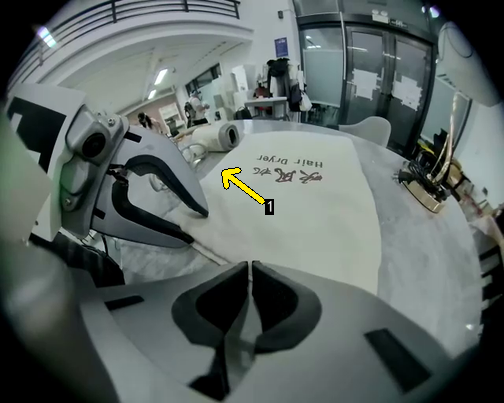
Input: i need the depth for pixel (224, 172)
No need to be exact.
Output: 199 mm
